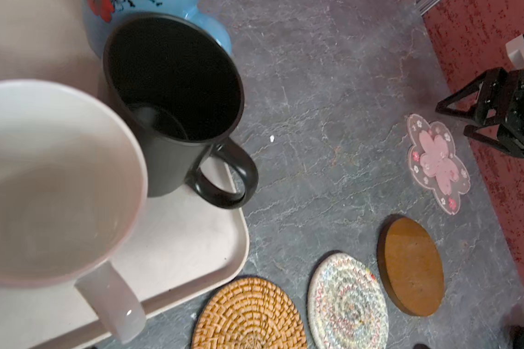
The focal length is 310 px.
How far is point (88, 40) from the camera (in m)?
0.247
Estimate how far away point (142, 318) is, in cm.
14.3
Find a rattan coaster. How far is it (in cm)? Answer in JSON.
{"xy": [249, 337], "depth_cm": 25.3}
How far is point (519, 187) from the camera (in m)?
0.578
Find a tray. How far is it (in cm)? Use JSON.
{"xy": [184, 250], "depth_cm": 24.9}
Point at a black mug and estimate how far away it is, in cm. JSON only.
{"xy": [172, 87], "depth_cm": 24.3}
